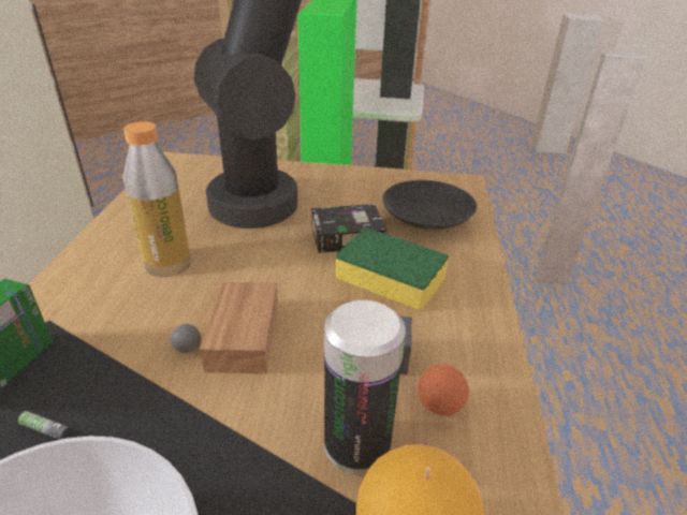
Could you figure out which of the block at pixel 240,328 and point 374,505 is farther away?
block at pixel 240,328

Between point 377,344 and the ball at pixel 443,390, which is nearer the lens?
point 377,344

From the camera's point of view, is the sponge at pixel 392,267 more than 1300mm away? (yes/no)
No

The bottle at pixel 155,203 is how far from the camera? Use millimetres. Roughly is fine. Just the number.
532

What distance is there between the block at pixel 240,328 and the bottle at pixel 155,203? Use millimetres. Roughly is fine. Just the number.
168

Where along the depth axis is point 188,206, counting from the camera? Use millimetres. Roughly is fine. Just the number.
720

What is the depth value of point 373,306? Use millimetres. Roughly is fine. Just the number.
347

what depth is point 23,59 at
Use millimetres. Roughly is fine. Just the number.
1542

